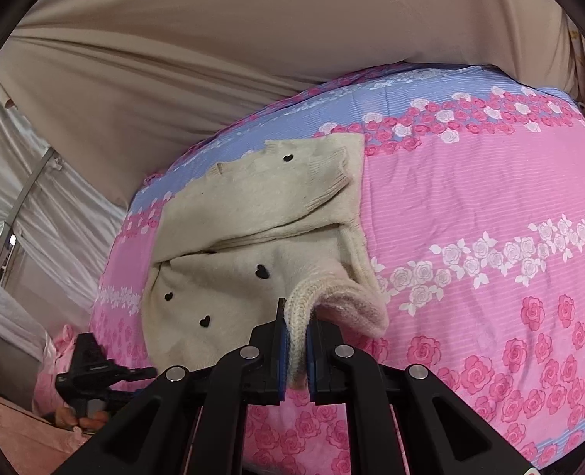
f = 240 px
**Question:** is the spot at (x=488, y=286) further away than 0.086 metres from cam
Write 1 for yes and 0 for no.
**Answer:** 1

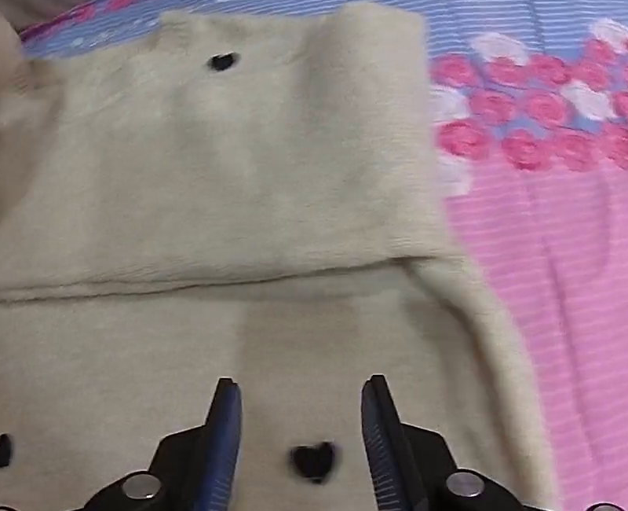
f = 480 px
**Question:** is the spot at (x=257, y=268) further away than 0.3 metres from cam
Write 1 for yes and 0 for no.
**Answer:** 0

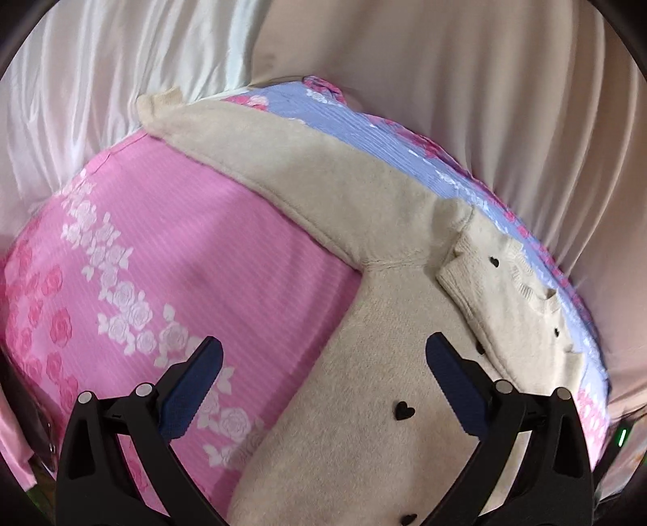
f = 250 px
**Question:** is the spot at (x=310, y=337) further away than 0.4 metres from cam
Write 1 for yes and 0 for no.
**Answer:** 0

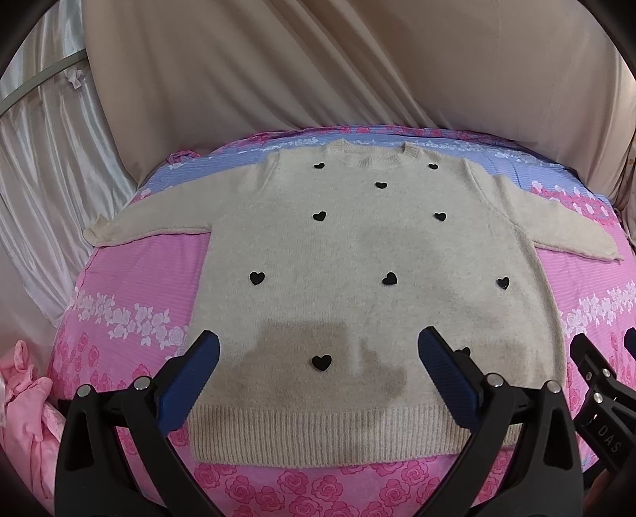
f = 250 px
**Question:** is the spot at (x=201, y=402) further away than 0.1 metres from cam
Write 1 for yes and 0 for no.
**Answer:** 1

